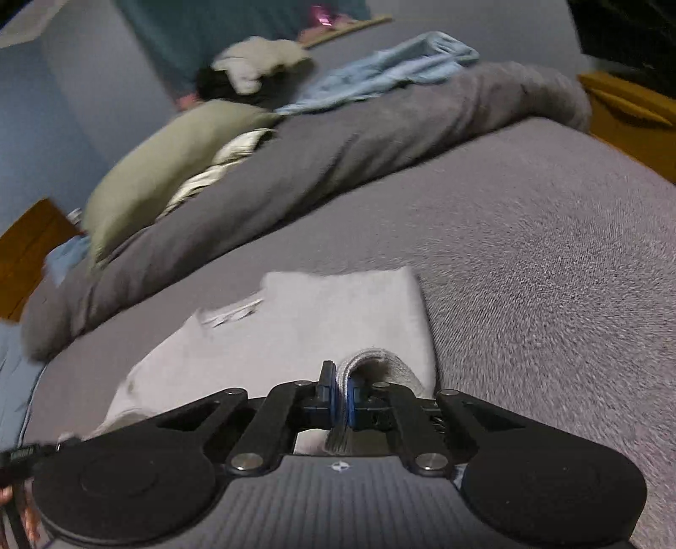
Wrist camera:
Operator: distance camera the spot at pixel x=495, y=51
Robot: 1.710 meters
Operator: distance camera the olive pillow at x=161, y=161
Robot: 0.799 meters
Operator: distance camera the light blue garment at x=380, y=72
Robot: 0.755 meters
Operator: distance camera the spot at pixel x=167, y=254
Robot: 0.643 meters
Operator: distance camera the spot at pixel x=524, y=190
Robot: 0.361 meters
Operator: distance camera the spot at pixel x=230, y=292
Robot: 0.518 meters
